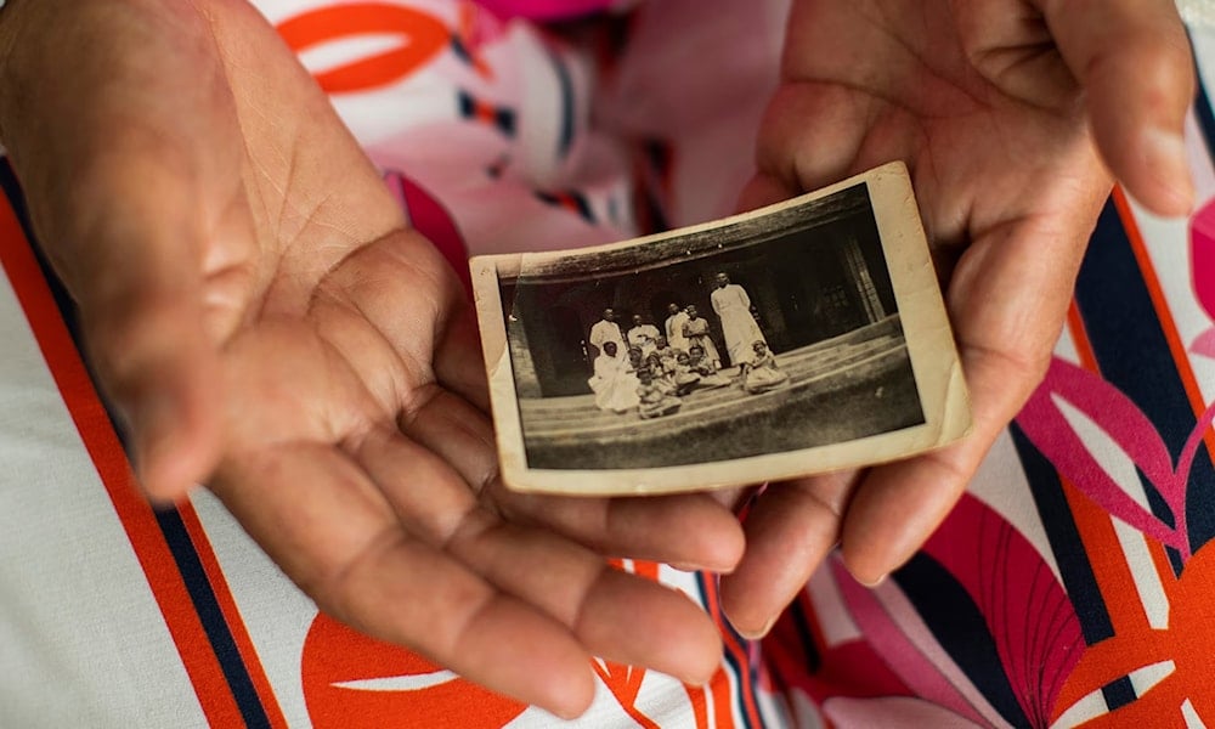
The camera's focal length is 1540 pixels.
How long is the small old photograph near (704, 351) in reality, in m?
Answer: 0.082
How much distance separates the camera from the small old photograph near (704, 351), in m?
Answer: 0.279
